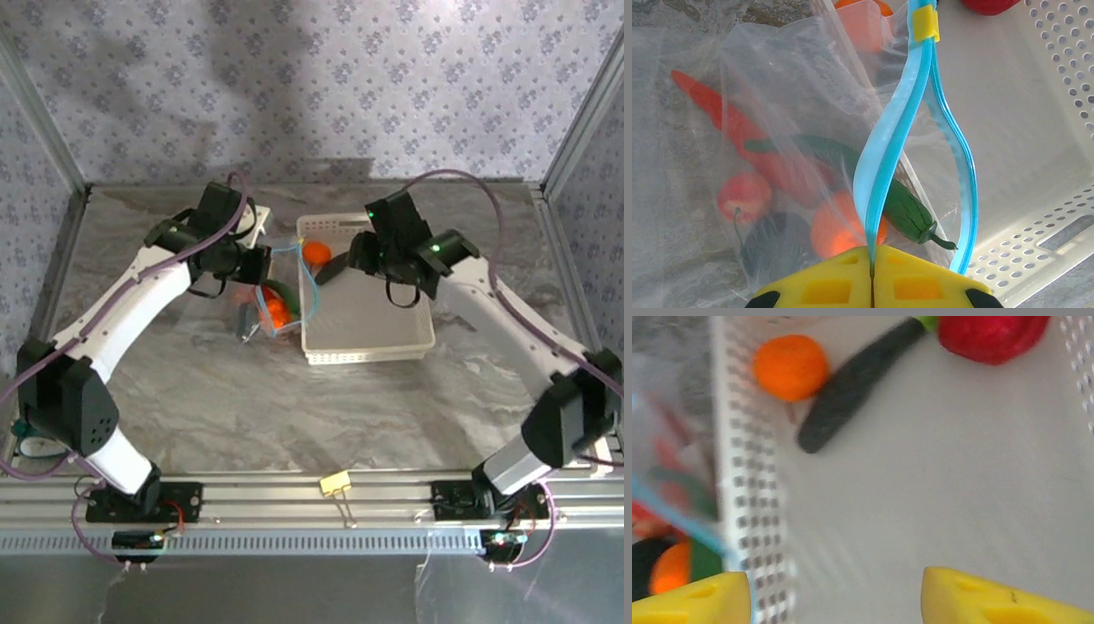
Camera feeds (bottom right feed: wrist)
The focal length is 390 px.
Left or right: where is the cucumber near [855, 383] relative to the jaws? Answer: Easy: right.
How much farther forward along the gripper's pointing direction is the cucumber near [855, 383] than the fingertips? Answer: About 22.7 cm along the axis.
